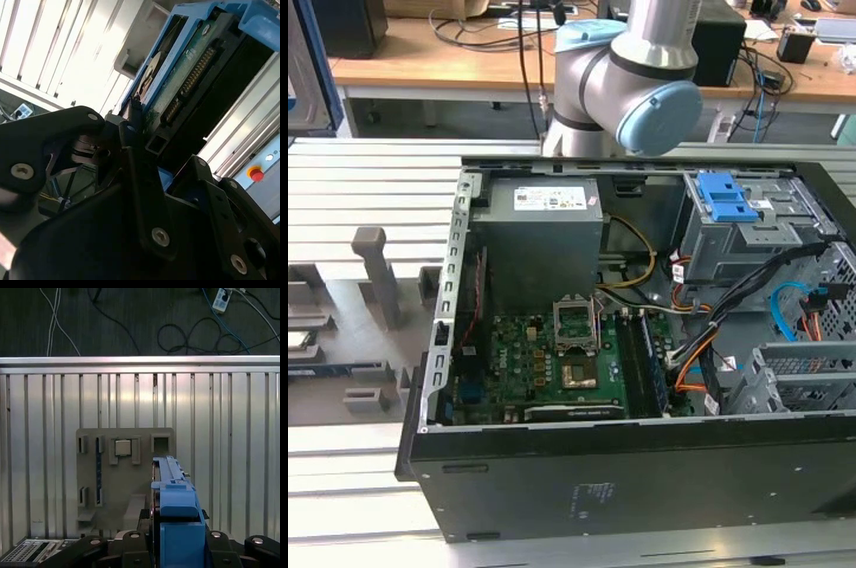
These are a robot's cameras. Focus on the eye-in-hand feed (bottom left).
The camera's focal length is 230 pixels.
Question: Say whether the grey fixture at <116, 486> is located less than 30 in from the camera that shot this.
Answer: yes

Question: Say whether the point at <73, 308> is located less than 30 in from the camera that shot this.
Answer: no

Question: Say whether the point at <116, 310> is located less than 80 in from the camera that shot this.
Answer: yes

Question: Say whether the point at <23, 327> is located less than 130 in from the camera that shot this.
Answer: yes

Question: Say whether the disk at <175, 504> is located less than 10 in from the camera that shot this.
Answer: yes

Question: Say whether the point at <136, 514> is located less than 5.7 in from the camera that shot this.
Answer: no

